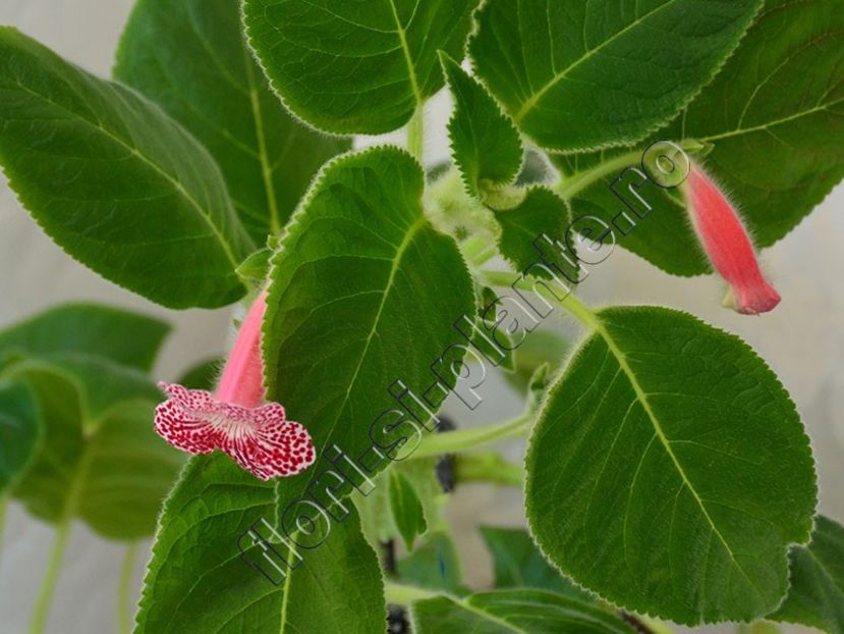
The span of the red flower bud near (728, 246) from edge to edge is 0.9 centimeters.
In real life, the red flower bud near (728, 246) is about 3.3 centimeters long.
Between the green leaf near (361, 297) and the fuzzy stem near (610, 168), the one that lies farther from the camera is the fuzzy stem.
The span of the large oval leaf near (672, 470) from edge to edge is 6.2 centimeters.
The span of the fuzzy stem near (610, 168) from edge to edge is 0.3 centimeters.
